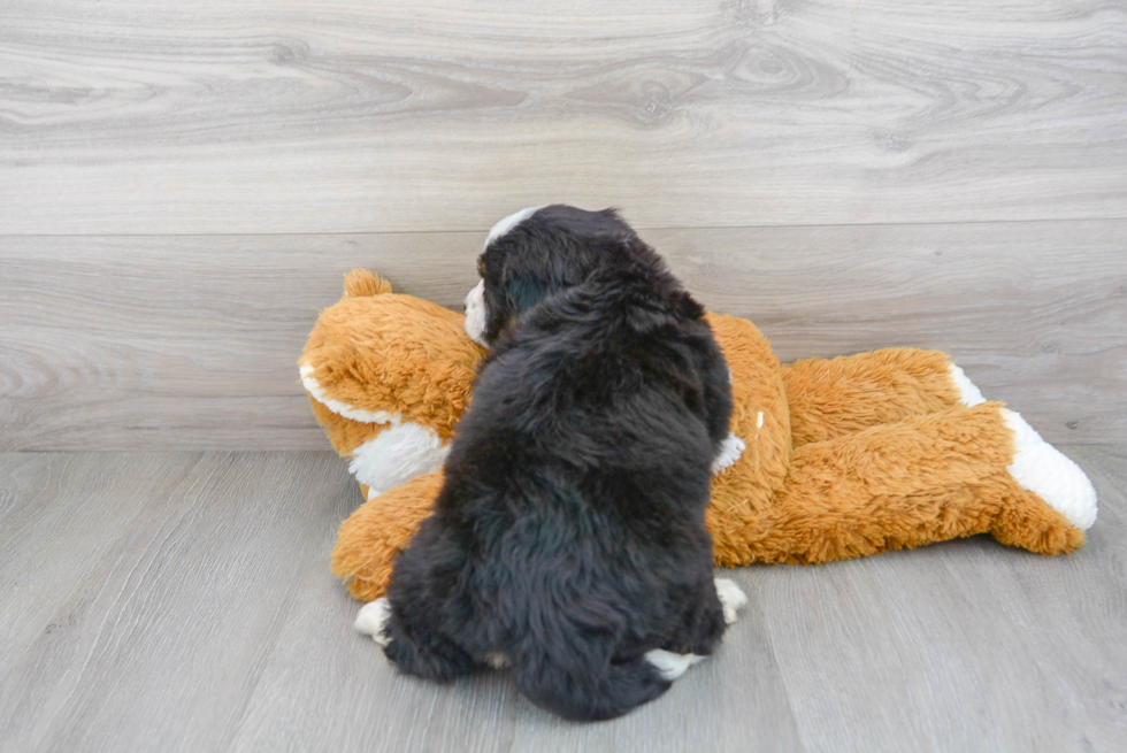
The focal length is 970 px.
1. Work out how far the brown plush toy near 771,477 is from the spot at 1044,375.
About 286 millimetres
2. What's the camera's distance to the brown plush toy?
About 655 millimetres
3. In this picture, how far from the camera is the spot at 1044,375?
About 782 millimetres
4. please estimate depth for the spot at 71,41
About 708 millimetres
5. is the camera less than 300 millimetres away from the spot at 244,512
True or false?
False
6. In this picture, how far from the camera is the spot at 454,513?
About 537 millimetres
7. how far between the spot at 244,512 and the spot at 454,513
About 277 millimetres
